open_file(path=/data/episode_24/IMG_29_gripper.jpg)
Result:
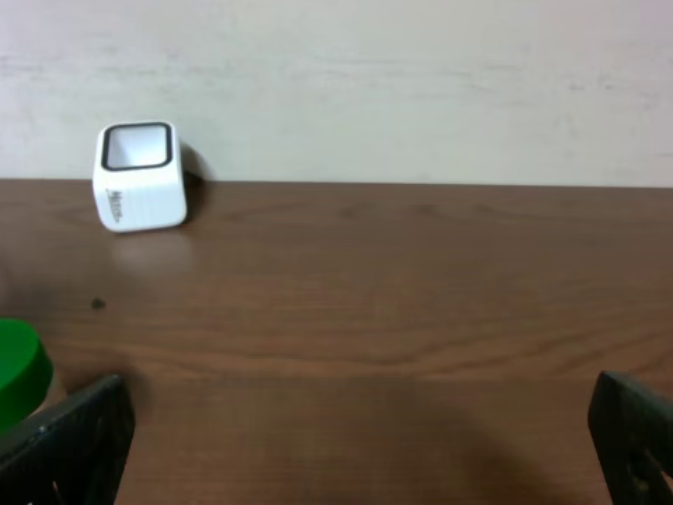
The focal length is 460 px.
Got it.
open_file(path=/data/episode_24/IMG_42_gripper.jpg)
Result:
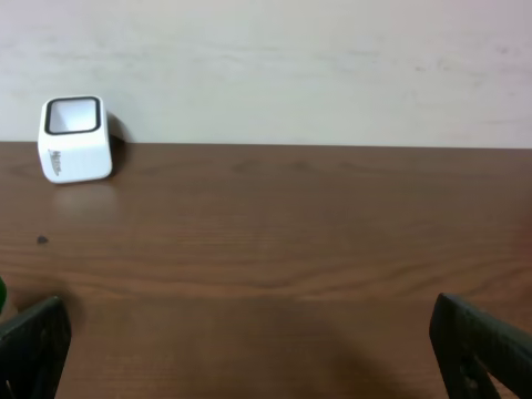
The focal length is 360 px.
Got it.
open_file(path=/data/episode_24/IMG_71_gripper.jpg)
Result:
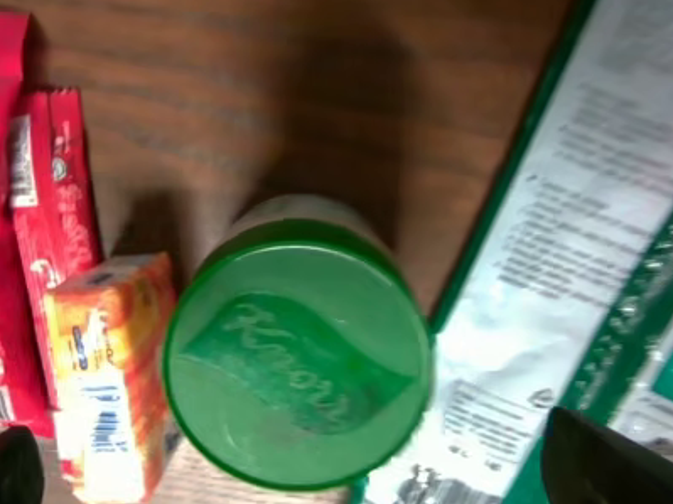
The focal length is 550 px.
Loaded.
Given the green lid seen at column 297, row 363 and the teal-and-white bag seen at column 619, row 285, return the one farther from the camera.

The teal-and-white bag.

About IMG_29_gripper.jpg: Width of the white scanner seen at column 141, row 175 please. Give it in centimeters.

8.5 cm.

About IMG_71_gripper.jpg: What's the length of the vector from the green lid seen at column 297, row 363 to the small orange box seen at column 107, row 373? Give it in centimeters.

7.0 cm.

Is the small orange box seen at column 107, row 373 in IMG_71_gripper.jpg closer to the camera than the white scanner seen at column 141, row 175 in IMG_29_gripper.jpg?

Yes.

